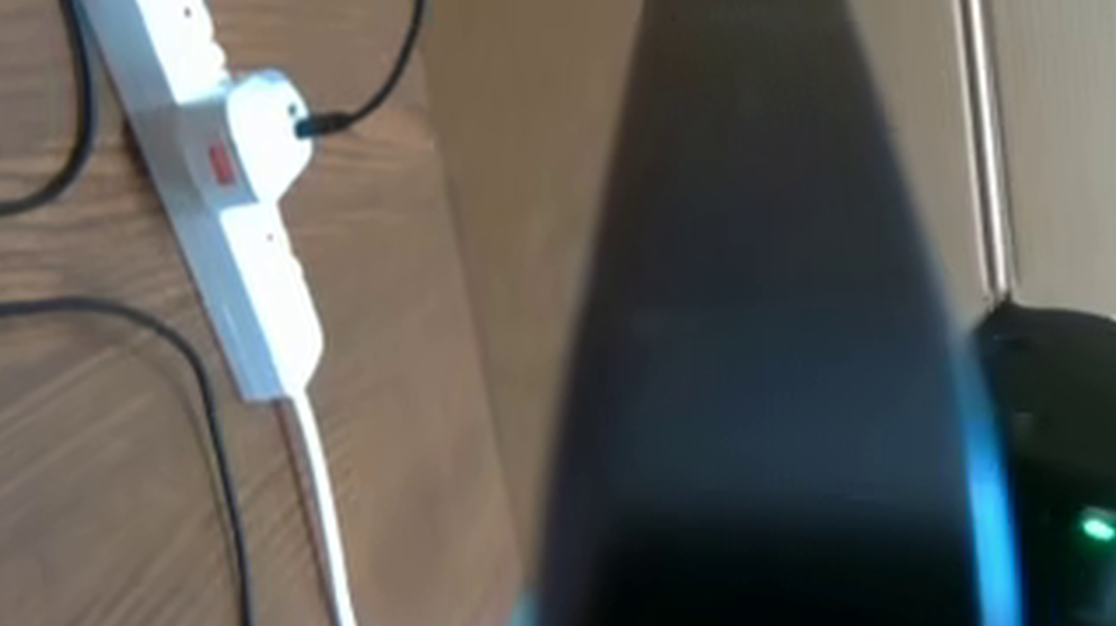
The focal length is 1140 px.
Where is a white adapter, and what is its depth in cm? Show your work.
Location: (225, 145)
Edge pixels: (162, 196), (305, 137)
Span in pixels = √((305 - 162)² + (196 - 137)²) = 155 px
Physical span ≈ 6.5 cm
Depth = focal length · physical span / span in pixels = 1140 · 6.5 / 155 = 47.8 cm
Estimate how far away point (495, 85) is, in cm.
92.3
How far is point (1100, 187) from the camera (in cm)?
90.4
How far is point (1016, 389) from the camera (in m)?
0.238
